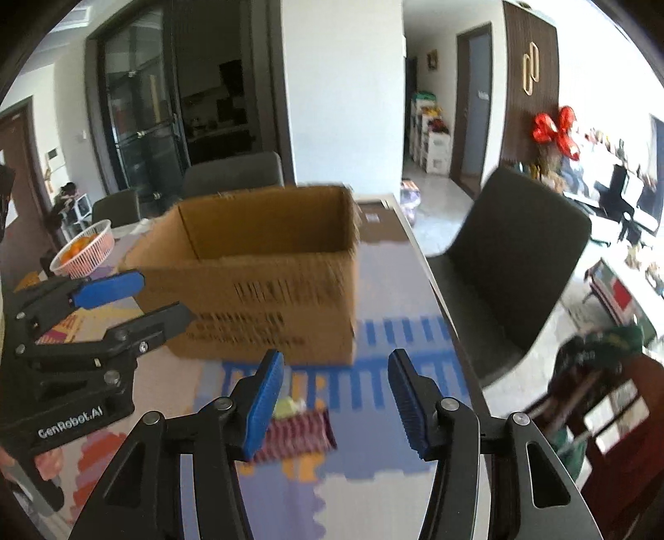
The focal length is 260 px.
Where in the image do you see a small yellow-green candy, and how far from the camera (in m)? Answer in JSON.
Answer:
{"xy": [286, 408], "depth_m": 0.232}

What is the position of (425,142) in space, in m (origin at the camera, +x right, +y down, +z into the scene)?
(1.271, -2.031, 3.057)

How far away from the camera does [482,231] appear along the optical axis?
2.071 ft

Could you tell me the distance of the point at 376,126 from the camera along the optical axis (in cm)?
114.7

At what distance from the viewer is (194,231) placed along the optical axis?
12.54 inches

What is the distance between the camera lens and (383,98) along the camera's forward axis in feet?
3.40

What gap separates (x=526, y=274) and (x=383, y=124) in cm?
106.9

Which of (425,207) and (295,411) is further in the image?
(425,207)

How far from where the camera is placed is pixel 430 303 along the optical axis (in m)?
0.34

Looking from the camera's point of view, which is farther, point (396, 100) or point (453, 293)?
point (396, 100)

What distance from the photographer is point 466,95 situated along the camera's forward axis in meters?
2.27

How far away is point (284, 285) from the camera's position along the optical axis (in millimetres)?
189

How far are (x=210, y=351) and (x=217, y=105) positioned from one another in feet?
12.62

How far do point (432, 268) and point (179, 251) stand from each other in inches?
27.43

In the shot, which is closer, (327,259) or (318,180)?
(327,259)

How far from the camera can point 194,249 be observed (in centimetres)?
33.7

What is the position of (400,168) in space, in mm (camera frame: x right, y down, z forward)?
(365, -664, 1300)

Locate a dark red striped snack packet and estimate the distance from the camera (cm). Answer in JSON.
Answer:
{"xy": [297, 432], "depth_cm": 21.3}

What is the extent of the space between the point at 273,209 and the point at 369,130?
1.16m
